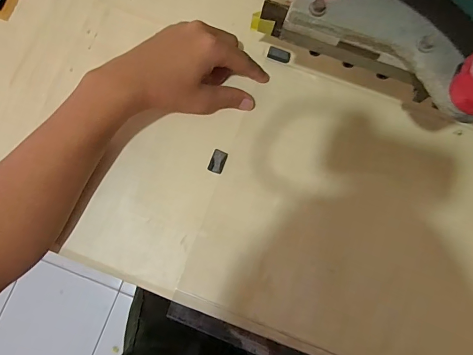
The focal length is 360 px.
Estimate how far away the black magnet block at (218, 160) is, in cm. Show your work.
Opposite edges: (222, 151), (213, 173)
Actual span ~ 2.4 cm
Span in the image = sqrt((222 - 213)**2 + (173 - 151)**2) = 24 px
Distance = focal length * actual span / span in the image = 360 * 2.4 / 24 = 36.0 cm
